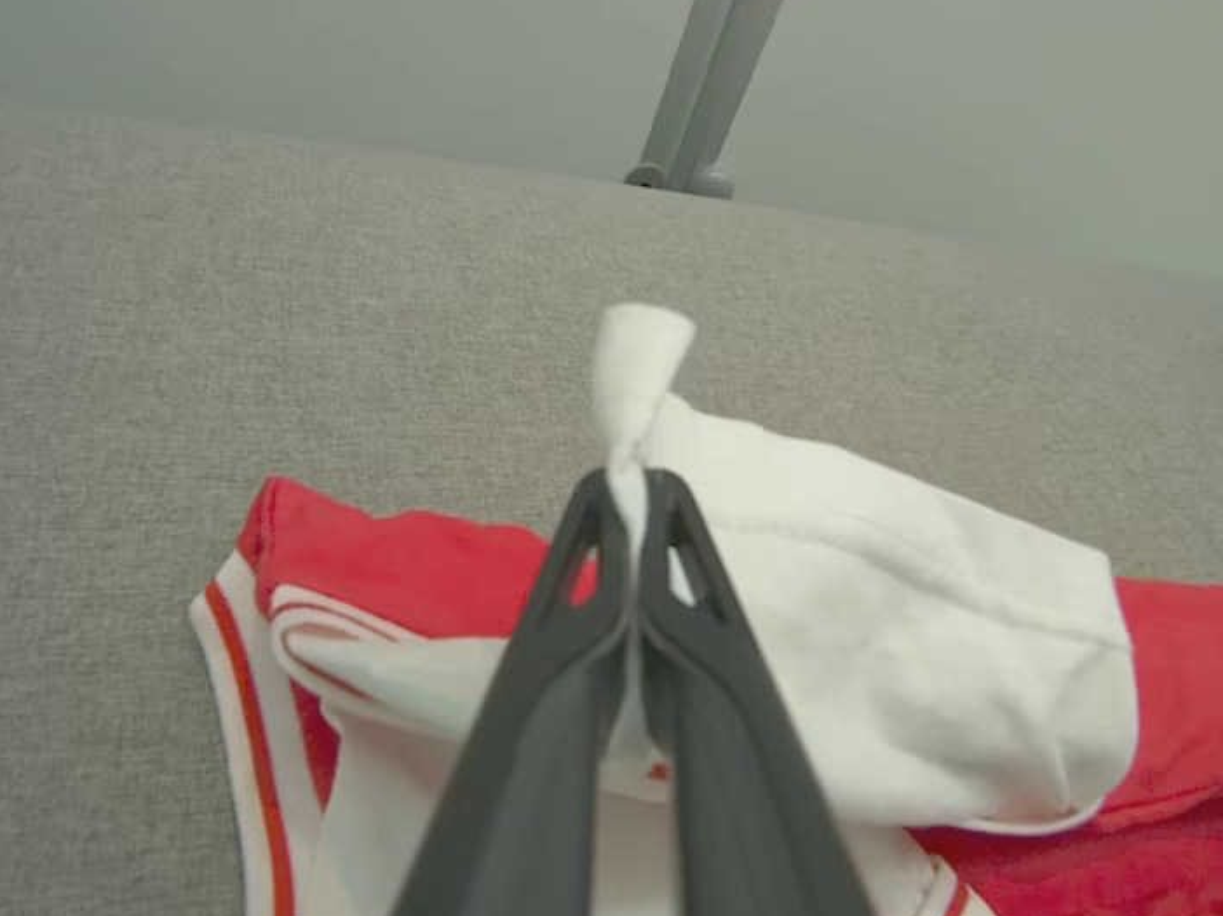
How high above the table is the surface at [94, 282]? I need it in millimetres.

0

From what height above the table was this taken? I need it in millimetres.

180

